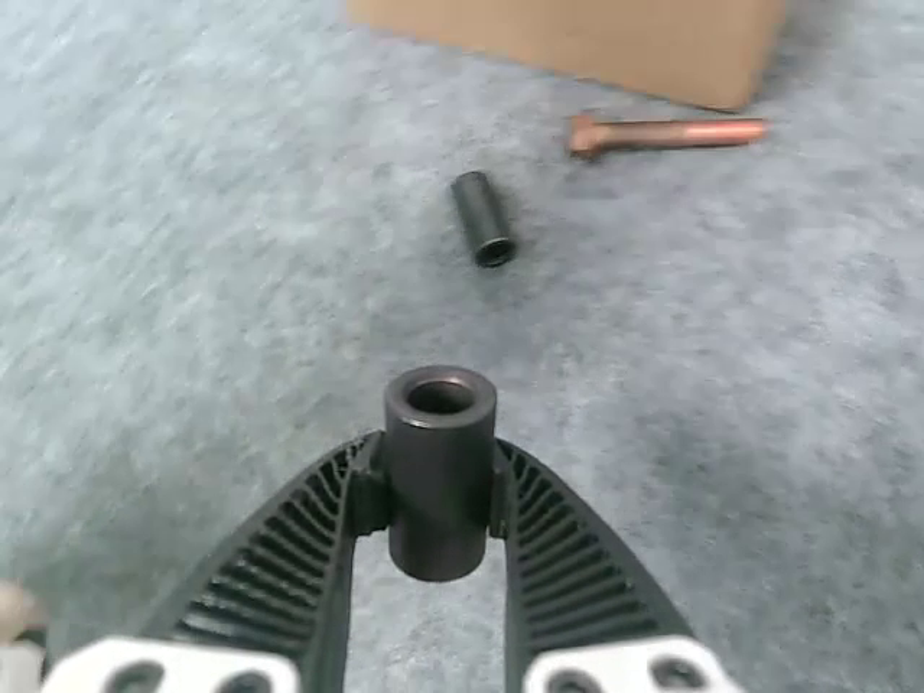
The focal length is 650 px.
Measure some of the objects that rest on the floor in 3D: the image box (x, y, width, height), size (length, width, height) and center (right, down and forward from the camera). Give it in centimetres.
copper bolt: [569, 114, 198, 45]; [7.1, 1.4, 1.6]; [7.8, -7.9, 25.1] cm

